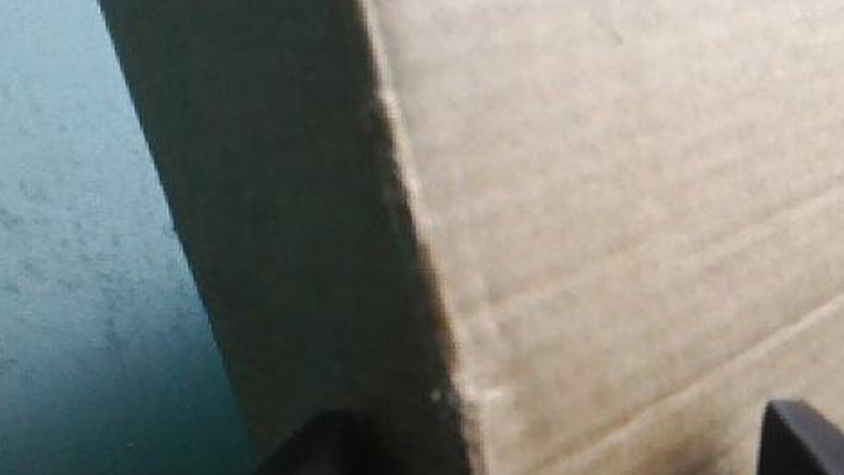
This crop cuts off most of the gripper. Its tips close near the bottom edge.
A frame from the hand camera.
1. Looking at the image, how far left or right of the fingertips is the box @ (524,137)?
Left: 5 mm.
2. How much up-down offset separates the box @ (524,137) from the TCP's approach line in the tool frame?
Up: 46 mm.
